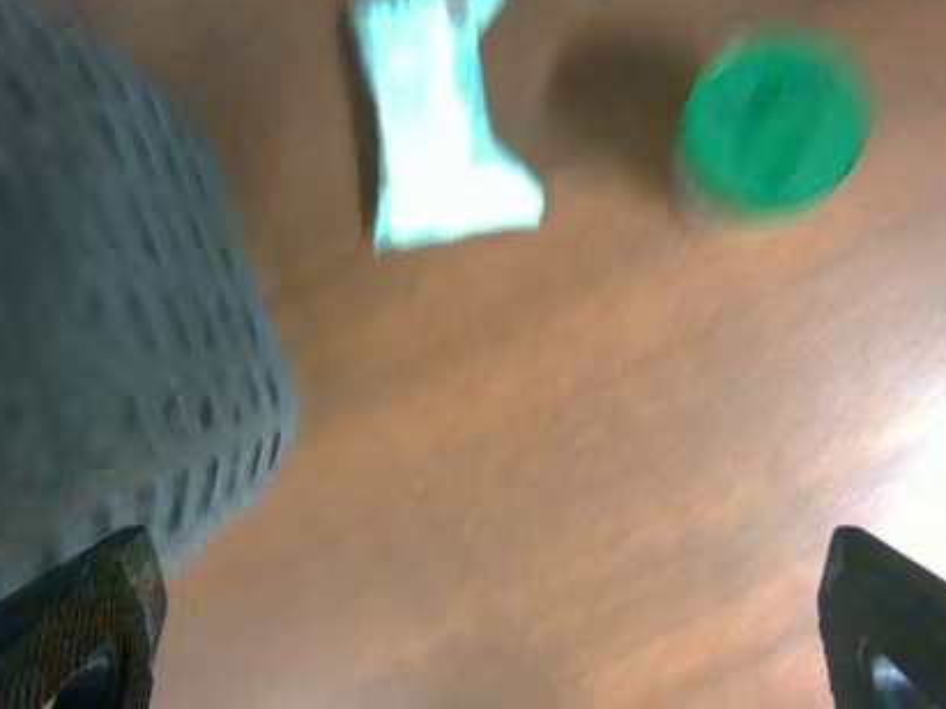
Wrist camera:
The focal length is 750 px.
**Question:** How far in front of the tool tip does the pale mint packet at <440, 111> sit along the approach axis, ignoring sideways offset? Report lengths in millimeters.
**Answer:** 279

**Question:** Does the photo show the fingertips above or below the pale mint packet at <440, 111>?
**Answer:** below

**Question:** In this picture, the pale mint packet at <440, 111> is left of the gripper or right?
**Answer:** left

